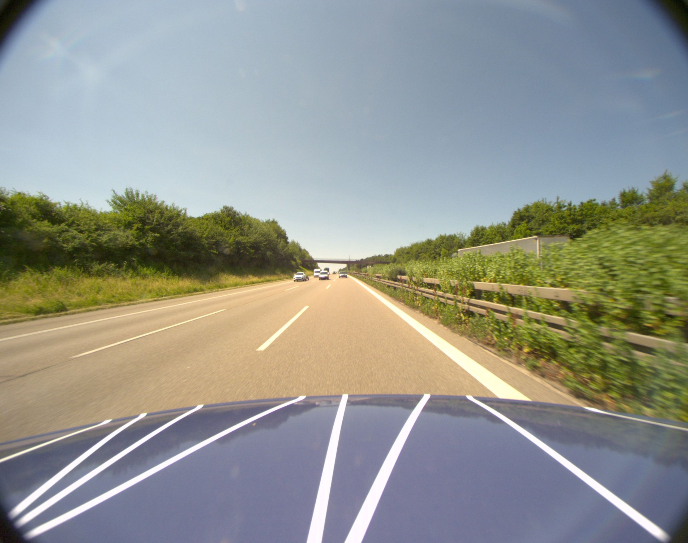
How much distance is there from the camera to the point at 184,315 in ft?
34.7

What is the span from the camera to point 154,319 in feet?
31.6

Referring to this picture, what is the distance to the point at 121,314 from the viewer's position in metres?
11.5

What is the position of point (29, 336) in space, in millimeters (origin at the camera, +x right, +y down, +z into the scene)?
(-9766, 1940, 7475)

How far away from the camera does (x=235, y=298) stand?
17188mm

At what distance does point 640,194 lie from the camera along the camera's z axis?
2326cm

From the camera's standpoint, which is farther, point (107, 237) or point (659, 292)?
point (107, 237)

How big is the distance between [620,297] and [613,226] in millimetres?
33602

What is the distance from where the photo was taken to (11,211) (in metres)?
15.1

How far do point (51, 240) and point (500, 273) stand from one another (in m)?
27.2

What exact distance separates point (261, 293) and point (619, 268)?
20.7 meters

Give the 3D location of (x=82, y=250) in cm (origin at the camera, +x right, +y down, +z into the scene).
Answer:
(-2009, -178, 1847)

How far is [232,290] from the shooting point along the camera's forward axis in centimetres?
2613

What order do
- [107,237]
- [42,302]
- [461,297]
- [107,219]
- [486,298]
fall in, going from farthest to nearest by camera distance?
[107,219], [107,237], [42,302], [461,297], [486,298]

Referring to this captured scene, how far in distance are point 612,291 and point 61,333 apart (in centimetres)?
1330

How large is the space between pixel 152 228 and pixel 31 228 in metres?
10.5

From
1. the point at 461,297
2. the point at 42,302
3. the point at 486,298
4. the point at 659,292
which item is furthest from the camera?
the point at 42,302

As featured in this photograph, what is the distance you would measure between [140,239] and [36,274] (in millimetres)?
10556

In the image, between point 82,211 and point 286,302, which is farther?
point 82,211

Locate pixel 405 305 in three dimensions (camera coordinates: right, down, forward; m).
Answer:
(2.67, 1.38, 10.81)

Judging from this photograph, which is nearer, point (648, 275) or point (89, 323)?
point (648, 275)

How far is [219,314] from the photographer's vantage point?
34.5ft

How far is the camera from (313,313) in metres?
9.75
